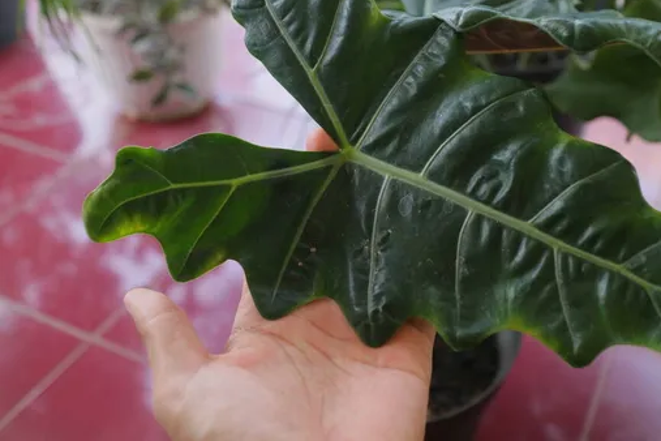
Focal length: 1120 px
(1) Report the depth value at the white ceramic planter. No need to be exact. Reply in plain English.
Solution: 1.6 m.
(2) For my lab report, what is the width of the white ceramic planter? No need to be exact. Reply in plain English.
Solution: My estimate is 0.2 m.
